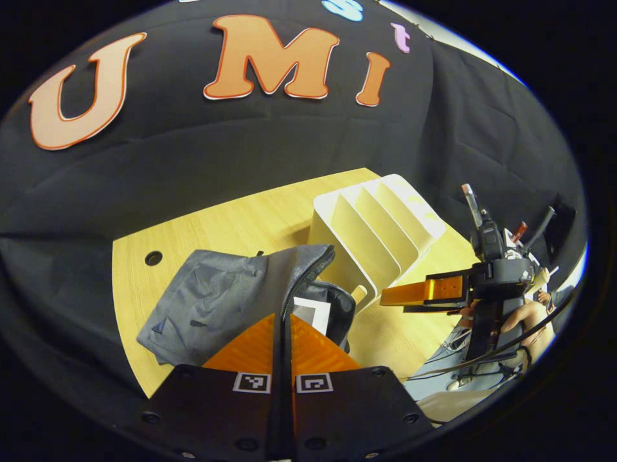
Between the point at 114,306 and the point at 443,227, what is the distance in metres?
0.940

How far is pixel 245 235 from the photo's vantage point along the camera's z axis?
0.569 m

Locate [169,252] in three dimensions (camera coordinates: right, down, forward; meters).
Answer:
(-0.383, 0.067, 0.475)

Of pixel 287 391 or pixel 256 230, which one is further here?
pixel 256 230

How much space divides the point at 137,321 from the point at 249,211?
19.85 inches

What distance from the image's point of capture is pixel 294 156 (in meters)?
0.679

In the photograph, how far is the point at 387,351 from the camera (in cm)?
36.2

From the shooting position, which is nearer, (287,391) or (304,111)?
(287,391)

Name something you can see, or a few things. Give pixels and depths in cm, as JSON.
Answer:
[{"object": "wooden table", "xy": [240, 224], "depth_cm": 59.8}, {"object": "grey schoolbag", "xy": [208, 301], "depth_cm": 36.6}, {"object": "white book", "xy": [312, 311], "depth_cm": 37.2}, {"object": "bookshelf", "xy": [375, 234], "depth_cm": 43.4}]

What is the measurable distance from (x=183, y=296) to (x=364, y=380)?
16.82 inches

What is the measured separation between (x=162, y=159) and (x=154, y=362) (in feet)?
1.811

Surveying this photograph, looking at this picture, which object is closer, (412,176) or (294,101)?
(294,101)

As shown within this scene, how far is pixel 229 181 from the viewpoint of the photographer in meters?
0.600

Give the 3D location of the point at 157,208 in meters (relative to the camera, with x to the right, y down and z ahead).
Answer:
(-0.445, -0.083, 0.490)

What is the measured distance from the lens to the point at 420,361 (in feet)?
1.126

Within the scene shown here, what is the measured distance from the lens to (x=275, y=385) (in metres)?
0.061

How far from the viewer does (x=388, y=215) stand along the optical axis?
0.495m

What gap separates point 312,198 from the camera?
0.740 metres
